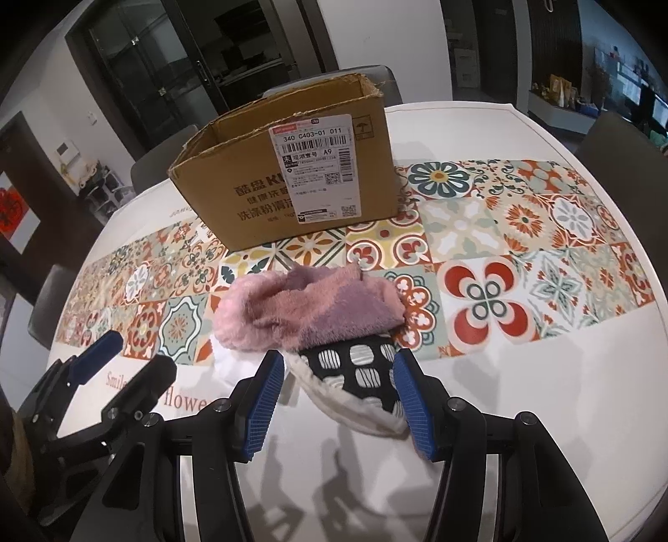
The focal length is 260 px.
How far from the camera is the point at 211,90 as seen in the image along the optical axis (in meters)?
1.065

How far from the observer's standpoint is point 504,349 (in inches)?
7.30

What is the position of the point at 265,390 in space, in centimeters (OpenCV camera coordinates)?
(-2.8, 3.9, 9.0)

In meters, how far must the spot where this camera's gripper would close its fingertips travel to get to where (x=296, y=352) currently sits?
0.067

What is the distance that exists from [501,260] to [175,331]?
400mm

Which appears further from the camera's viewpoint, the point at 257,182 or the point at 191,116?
the point at 191,116

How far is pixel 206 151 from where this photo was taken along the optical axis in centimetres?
19.9

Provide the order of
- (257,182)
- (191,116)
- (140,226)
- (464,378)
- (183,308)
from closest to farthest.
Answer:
1. (464,378)
2. (257,182)
3. (183,308)
4. (140,226)
5. (191,116)

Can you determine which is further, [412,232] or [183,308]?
[183,308]

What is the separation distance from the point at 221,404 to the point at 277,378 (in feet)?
0.114

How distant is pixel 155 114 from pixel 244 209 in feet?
5.944

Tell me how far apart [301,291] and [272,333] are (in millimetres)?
53

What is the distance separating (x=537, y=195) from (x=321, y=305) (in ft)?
1.071

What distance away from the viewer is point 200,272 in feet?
1.102

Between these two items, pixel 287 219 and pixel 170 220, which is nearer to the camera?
pixel 287 219

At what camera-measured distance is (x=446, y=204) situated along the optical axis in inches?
11.32

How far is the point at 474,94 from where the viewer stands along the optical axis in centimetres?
212.5

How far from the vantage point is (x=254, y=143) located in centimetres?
19.9

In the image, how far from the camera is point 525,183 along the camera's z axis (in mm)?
277

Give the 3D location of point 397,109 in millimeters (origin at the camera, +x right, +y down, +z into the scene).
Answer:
(139, -412, 482)

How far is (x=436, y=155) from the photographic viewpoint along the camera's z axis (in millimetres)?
349

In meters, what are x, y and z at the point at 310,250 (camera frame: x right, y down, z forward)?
(-0.032, -0.043, 0.299)

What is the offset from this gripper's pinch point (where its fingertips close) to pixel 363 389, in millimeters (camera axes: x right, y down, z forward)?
(15, 30, 29)

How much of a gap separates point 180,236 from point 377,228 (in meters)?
0.361

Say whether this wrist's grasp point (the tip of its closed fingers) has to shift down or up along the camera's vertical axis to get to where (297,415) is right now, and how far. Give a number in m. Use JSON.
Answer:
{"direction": "down", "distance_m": 0.075}

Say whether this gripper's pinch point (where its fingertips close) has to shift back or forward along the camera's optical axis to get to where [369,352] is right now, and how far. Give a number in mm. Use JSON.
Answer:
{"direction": "forward", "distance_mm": 57}

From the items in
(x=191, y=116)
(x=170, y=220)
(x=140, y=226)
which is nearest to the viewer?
(x=170, y=220)
